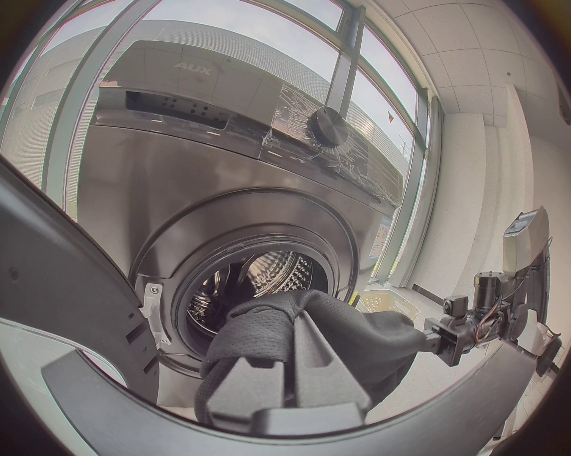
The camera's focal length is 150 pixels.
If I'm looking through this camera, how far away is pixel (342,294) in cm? The camera is separated from pixel (342,294) by 34.9 centimeters.
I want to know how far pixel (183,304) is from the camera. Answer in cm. Pixel (183,304) has a depth from the camera of 17.9 centimeters.
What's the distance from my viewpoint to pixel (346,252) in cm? Pixel (346,252) sits 30.1 centimeters from the camera.
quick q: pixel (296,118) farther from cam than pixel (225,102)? yes
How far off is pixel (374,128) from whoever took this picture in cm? Pixel (374,128) sits 110.6 centimeters from the camera.
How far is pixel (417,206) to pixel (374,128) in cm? In the real scene, pixel (417,206) and pixel (374,128) are separated by 123.6 centimeters, point to point.
